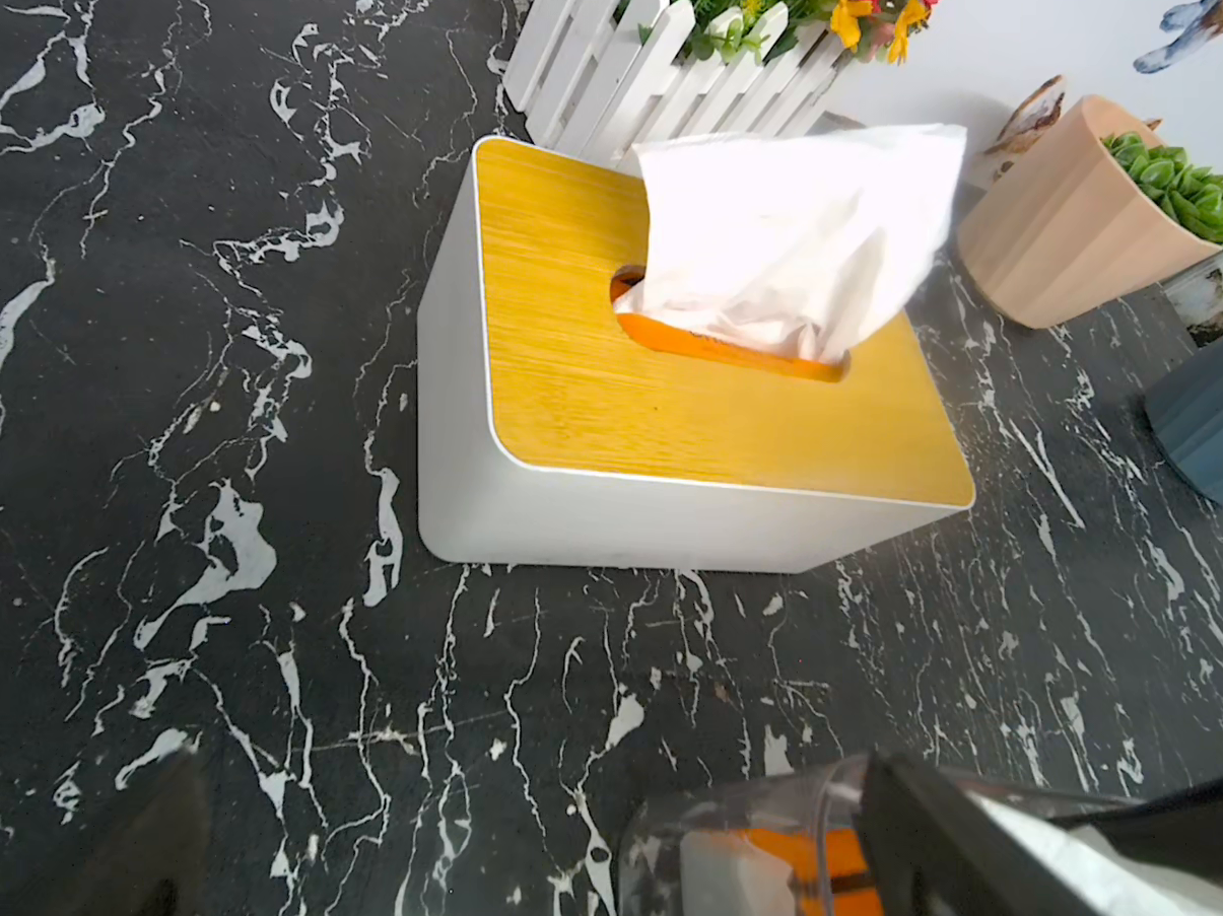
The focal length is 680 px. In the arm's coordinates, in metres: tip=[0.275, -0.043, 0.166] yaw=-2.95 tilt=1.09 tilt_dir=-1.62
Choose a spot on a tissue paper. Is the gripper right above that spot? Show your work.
Tissue paper: at (793, 230)
Going straight down, the gripper lands at: (341, 829)
Error right in the image ≈ 0.104 m
Error up in the image ≈ 0.163 m
Image right, in the arm's axes = (cos(yaw), sin(yaw)) = (cos(-2.95), sin(-2.95)) = (-0.982, -0.190)
Image up, in the arm's axes = (-sin(yaw), cos(yaw)) = (0.190, -0.982)
Move = error right * image right + error up * image up = 0.104 * (-0.982, -0.190) + 0.163 * (0.190, -0.982) = (-0.071, -0.180) m
Target = tip + move = (0.275, -0.043) + (-0.071, -0.180) = (0.204, -0.223) m
Distance to move = sqrt((-0.071)^2 + (-0.180)^2) = 0.193 m
Lined up (within 0.02 m)? 0.193 >= 0.02, so no
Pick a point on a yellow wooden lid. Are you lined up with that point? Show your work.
Yellow wooden lid: at (603, 404)
Going straight down, the gripper lands at: (341, 829)
Error right in the image ≈ 0.048 m
Error up in the image ≈ 0.106 m
Image right, in the arm's axes = (cos(yaw), sin(yaw)) = (cos(-2.95), sin(-2.95)) = (-0.982, -0.190)
Image up, in the arm's axes = (-sin(yaw), cos(yaw)) = (0.190, -0.982)
Move = error right * image right + error up * image up = 0.048 * (-0.982, -0.190) + 0.106 * (0.190, -0.982) = (-0.027, -0.113) m
Target = tip + move = (0.275, -0.043) + (-0.027, -0.113) = (0.248, -0.156) m
Distance to move = sqrt((-0.027)^2 + (-0.113)^2) = 0.116 m
Lined up (within 0.02 m)? 0.116 >= 0.02, so no
